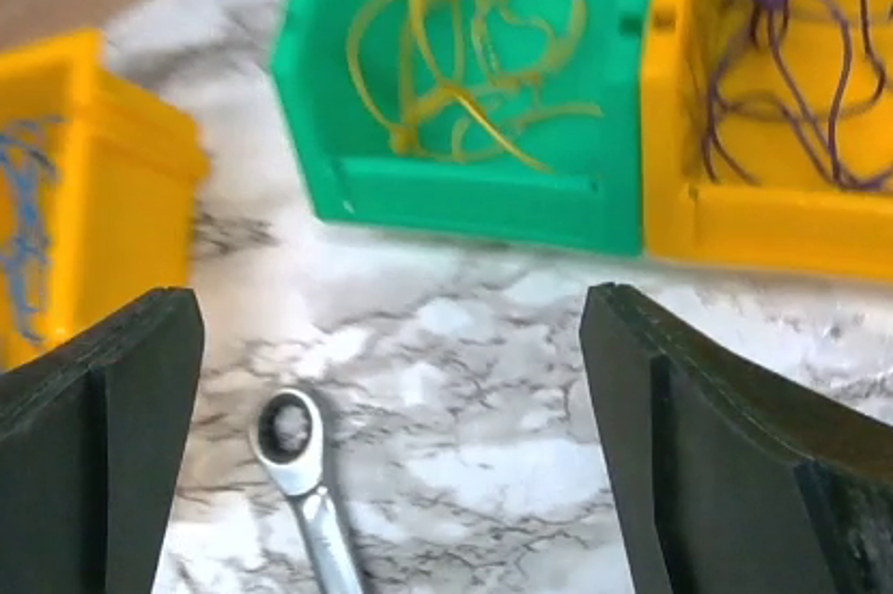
From the fingertips, the distance to the yellow bin at pixel (x=123, y=149) comes to 21.3 cm.
The small silver wrench at pixel (x=291, y=444) lies ahead of the gripper tips, along the gripper axis, by 5.6 cm.
Compared with the fingertips, the small silver wrench at pixel (x=291, y=444) sits off to the side by 4.4 cm left.
